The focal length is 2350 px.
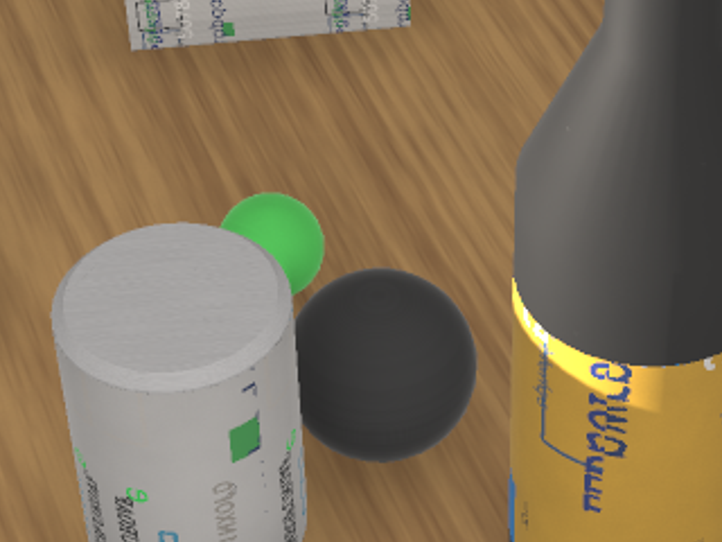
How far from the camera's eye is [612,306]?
63.0 centimetres

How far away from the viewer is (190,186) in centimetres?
93.0

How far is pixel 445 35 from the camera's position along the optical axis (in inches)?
39.16

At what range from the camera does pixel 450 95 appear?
96.5 centimetres

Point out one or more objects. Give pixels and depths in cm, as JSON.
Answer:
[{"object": "can", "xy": [183, 412], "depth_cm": 71.0}, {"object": "ball", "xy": [382, 364], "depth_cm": 77.6}]
